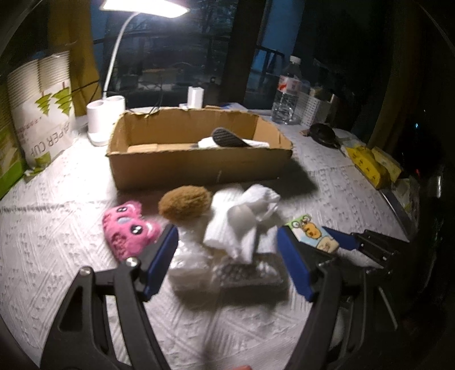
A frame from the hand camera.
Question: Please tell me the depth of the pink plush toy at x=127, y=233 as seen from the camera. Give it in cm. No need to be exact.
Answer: 13 cm.

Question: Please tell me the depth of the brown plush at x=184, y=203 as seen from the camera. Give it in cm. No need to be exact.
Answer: 15 cm.

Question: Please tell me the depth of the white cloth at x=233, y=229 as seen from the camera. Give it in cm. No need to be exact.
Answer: 15 cm.

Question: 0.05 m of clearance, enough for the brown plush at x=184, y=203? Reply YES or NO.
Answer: YES.

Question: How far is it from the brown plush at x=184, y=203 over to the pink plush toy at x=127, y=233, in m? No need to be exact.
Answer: 0.06 m.

